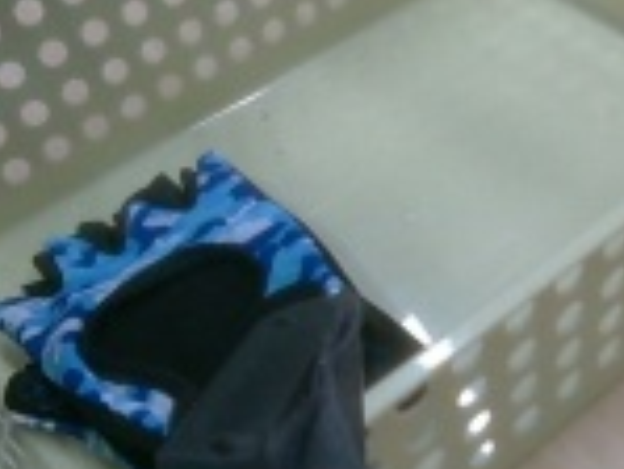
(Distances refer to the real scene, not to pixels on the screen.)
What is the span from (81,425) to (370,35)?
198mm

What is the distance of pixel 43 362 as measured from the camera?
275 millimetres

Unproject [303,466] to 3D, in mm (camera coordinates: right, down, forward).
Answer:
(0, 20, 77)

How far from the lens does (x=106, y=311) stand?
280 mm

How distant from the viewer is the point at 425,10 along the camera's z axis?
1.273 feet

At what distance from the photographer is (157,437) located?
9.48 inches

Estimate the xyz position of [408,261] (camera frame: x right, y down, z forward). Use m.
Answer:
(0.032, 0.009, 0.302)

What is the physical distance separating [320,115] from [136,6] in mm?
74

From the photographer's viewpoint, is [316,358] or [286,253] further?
[286,253]

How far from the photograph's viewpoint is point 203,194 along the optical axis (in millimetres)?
315

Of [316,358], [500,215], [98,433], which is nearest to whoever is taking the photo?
[316,358]

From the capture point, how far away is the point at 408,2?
39.3 cm

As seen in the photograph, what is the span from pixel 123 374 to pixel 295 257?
0.059 meters

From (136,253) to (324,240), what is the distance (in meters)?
0.060

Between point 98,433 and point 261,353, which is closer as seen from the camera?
point 261,353

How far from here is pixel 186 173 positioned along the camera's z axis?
324mm

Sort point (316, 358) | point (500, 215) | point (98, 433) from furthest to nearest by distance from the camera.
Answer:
1. point (500, 215)
2. point (98, 433)
3. point (316, 358)

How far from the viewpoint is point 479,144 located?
32.9 centimetres

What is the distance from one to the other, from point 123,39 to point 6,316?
0.103 metres

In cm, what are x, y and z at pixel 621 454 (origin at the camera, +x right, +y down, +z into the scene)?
(8.4, 6.0, 23.6)

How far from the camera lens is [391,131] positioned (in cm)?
34.4

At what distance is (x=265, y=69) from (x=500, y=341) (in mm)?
209
